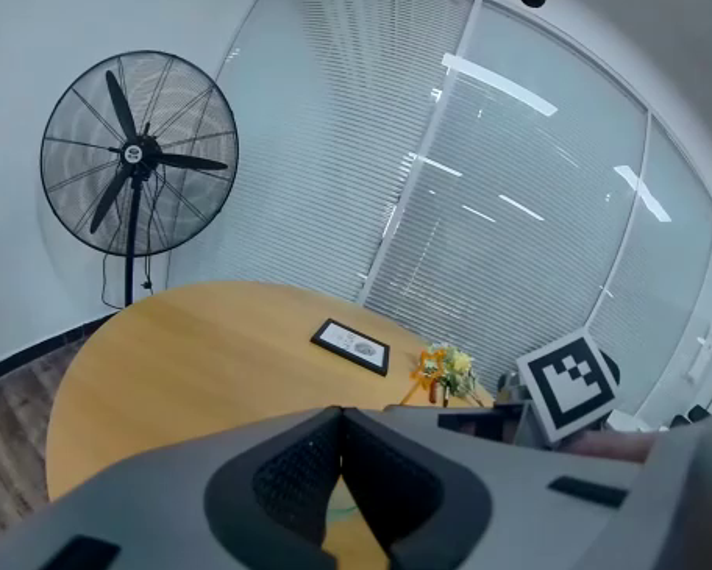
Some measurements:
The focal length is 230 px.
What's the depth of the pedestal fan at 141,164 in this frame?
About 60.6 cm.

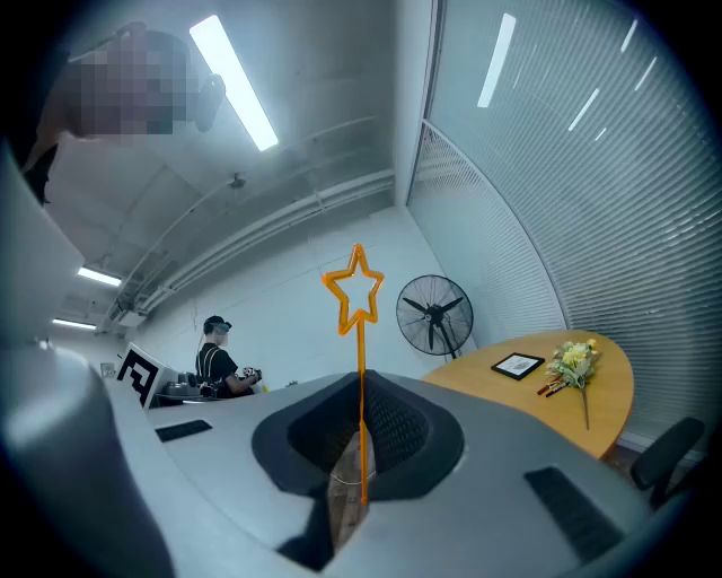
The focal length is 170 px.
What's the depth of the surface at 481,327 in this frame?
About 142.2 cm.

